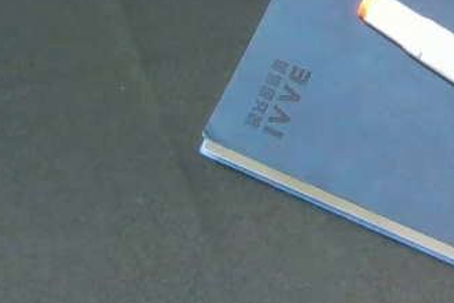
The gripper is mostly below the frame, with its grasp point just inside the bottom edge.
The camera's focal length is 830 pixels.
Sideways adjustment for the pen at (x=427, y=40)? Right 5.5 inches.
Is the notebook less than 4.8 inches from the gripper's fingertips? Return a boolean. False
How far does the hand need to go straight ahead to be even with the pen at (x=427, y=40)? 10.4 inches.
